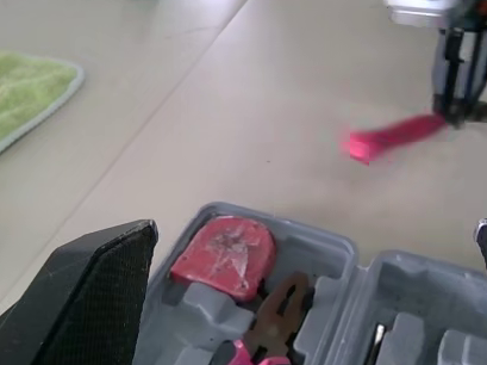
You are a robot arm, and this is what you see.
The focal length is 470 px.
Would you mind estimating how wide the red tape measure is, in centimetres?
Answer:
5.8
